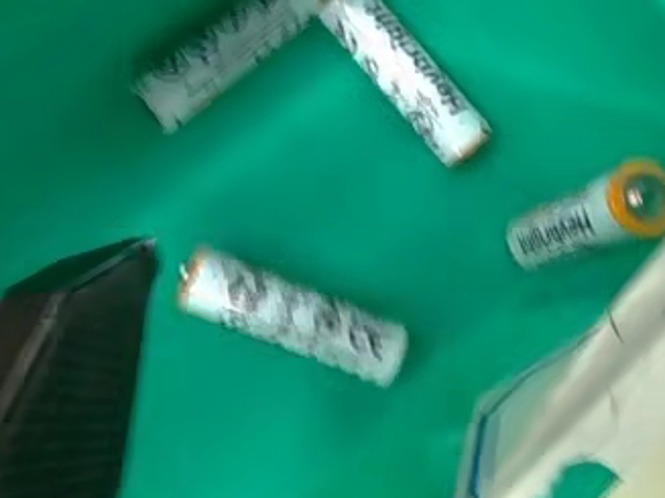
<question>Looking at this photo, what's the depth of the spot at pixel (301, 204), in millimeters? Reply in plain English.</question>
<answer>Measured from the camera, the spot at pixel (301, 204) is 200 millimetres away.</answer>
<question>Less than 280 millimetres from the camera: is that where the spot at pixel (598, 494) is?</question>
<answer>Yes.</answer>
<question>camera to the spot at pixel (159, 112) distance pls
In millimeters, please. Reply in plain English.</question>
<answer>The spot at pixel (159, 112) lies at roughly 182 millimetres from the camera.</answer>
